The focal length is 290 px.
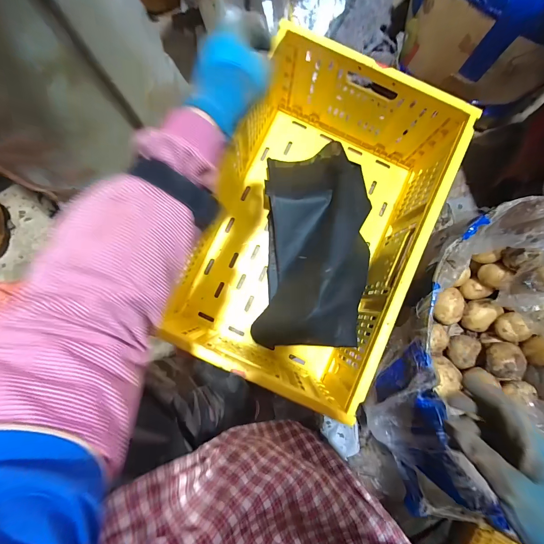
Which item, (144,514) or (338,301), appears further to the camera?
(338,301)

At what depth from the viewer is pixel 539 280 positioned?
515 millimetres

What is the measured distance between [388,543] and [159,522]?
0.26m

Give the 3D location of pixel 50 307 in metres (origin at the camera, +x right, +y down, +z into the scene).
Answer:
(-0.147, 0.023, 0.191)

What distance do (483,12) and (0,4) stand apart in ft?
2.33

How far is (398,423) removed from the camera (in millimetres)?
451

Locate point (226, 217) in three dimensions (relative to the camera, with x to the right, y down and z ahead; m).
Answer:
(-0.108, -0.129, 0.684)

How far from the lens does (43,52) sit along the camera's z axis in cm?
29.3

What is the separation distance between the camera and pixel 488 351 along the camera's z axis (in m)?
0.59

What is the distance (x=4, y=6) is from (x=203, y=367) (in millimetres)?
469

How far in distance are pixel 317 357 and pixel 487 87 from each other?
0.69m

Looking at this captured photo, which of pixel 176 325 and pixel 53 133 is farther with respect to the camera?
pixel 176 325

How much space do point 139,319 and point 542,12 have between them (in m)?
0.77

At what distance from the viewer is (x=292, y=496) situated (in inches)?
12.35

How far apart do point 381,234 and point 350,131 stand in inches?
9.97

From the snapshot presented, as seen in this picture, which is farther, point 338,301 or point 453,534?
point 453,534

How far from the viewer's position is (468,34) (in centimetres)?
54.9

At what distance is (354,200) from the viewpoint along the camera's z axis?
584mm

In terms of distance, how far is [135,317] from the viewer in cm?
23.3

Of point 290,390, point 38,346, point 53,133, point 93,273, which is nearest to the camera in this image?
point 38,346

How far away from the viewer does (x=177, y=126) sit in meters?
0.26

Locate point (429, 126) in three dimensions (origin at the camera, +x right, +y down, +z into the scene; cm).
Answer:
(31.3, -28.8, 57.1)

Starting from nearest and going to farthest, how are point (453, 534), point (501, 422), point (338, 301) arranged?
point (501, 422) < point (338, 301) < point (453, 534)
